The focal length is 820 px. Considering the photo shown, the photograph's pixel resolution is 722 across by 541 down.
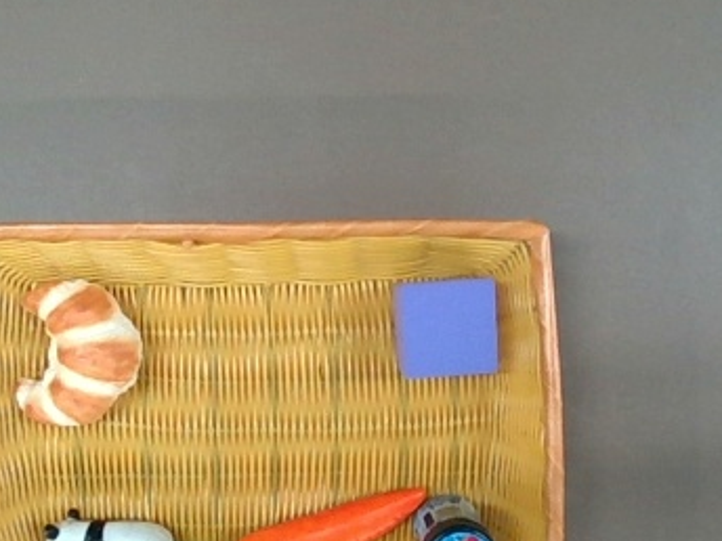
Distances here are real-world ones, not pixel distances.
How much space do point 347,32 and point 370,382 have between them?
0.25 m

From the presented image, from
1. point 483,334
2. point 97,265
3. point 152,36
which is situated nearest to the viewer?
point 483,334

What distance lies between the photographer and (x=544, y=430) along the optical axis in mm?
518

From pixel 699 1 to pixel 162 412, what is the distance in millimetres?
481

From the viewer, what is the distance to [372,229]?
0.52 m

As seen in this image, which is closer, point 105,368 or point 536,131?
point 105,368

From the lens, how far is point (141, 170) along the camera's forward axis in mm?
584

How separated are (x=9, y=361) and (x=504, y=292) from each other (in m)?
0.34

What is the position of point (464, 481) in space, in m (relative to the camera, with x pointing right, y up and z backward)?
(0.075, -0.152, -0.574)

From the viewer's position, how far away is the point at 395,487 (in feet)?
1.88

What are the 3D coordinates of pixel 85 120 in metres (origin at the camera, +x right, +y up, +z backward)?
(-0.193, 0.104, -0.584)

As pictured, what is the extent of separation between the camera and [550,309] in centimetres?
51.9

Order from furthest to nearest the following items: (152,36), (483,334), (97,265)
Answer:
(152,36)
(97,265)
(483,334)

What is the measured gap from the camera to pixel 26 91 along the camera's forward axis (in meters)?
0.58

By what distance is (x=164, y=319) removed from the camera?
0.57 meters

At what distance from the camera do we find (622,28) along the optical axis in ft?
1.95

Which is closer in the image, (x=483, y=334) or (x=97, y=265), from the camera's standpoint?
(x=483, y=334)

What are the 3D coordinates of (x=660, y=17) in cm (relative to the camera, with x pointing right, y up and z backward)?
(21.2, 17.8, -59.6)

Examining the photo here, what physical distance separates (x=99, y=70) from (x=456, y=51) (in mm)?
250

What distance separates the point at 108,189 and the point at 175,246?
0.09 m

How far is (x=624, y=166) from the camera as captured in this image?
1.944ft

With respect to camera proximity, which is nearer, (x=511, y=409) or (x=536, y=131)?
(x=511, y=409)
